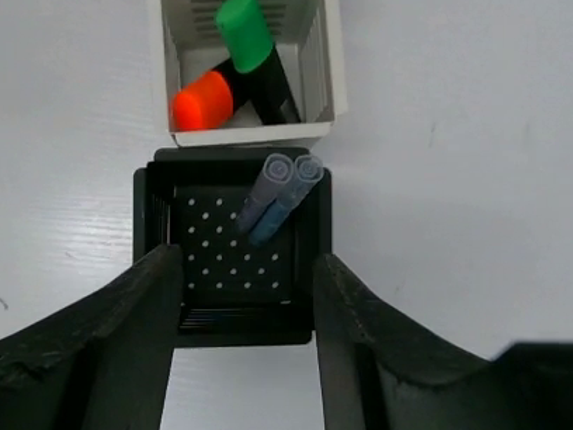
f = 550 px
Would you say pixel (292, 104) sits under 20 centimetres away from the camera? Yes or no? -> no
Taking depth into account, what's the distance between pixel (211, 23) and pixel (292, 104)? No need to be exact. -> 6 centimetres
Is pixel (211, 23) out past 50 centimetres from the camera? Yes or no? -> no
